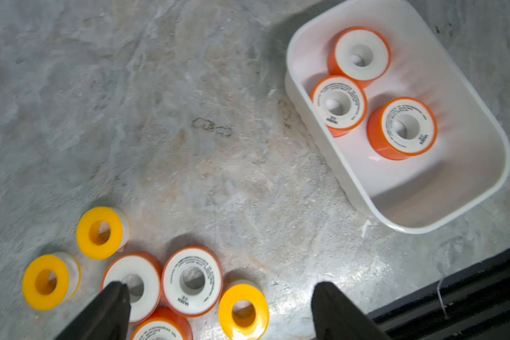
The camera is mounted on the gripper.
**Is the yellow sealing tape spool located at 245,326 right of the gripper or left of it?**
Right for the yellow sealing tape spool located at 245,326.

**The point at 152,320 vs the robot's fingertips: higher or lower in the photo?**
In the photo, the point at 152,320 appears lower than the robot's fingertips.

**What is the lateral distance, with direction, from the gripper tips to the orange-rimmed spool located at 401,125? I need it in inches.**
About 9.4 inches right, I think.

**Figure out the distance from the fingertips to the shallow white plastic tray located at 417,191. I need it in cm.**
About 32.0 centimetres straight-line.

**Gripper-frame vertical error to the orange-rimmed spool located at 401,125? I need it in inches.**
The up/down move of the end effector in its own frame that lines it up with the orange-rimmed spool located at 401,125 is 1.0 inches down.

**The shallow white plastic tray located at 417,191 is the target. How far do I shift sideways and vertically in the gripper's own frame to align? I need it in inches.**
To line the gripper up with the shallow white plastic tray located at 417,191 in its own frame, it should move 9.7 inches right and 3.4 inches down.

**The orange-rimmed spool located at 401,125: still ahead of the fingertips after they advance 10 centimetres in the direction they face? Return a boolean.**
true

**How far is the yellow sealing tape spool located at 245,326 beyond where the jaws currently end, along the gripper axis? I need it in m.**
The yellow sealing tape spool located at 245,326 is 0.103 metres ahead.

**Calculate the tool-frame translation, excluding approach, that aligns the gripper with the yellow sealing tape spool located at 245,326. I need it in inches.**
Aligning the claw with the yellow sealing tape spool located at 245,326 in the gripper's own frame takes 1.1 inches right and 8.1 inches down.

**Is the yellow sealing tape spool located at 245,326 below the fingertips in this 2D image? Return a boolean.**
True.

